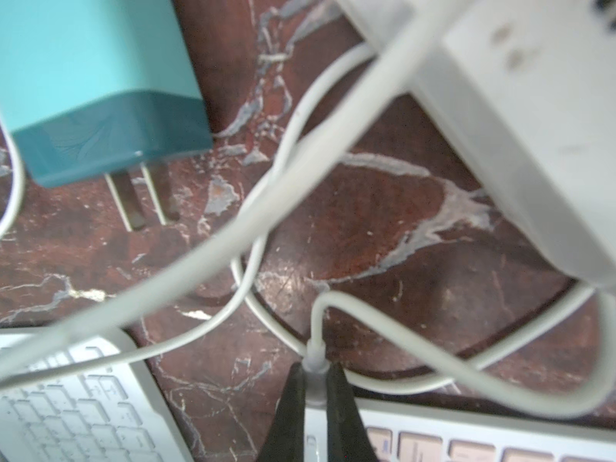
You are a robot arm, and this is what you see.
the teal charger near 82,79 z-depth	0.054 metres
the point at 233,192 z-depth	0.084 metres
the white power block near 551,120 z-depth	0.036 metres
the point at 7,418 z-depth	0.163 metres
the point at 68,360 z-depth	0.127 metres
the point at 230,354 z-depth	0.110 metres
